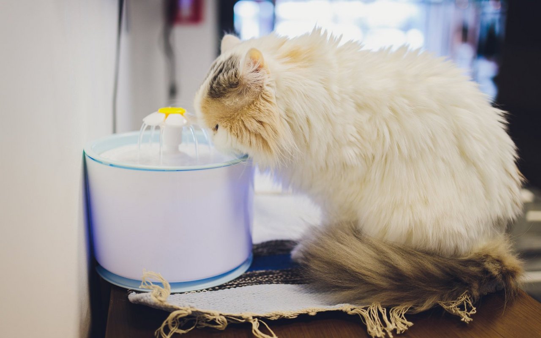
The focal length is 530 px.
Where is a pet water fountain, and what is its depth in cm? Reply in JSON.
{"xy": [169, 204], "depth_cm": 55.4}
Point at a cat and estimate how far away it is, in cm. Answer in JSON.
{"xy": [375, 164], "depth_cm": 62.9}
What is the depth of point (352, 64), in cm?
64.4
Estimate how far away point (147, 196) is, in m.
0.55
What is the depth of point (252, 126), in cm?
61.2
